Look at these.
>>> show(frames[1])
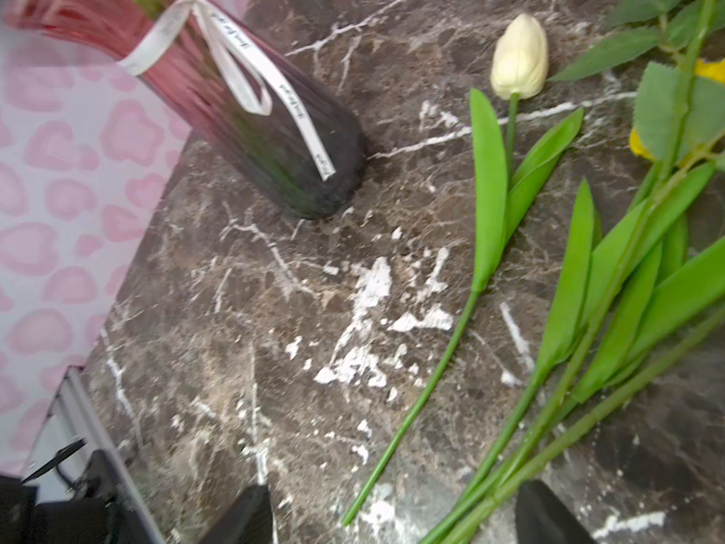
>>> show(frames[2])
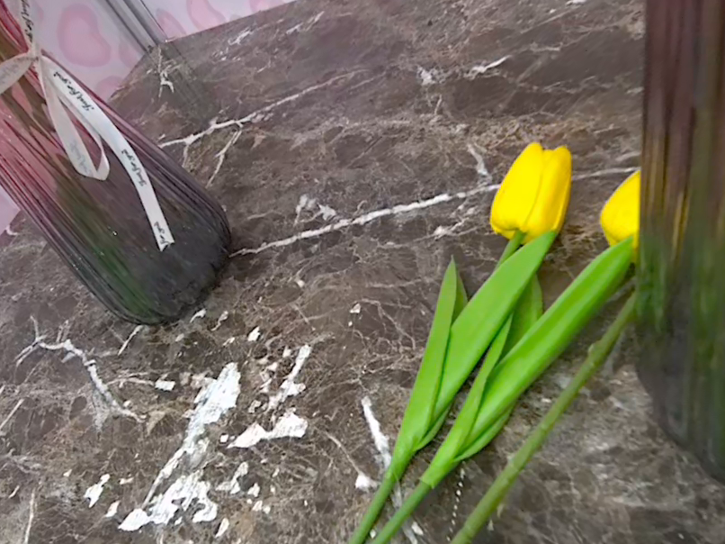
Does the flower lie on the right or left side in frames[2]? Right.
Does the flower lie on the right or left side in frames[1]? Right.
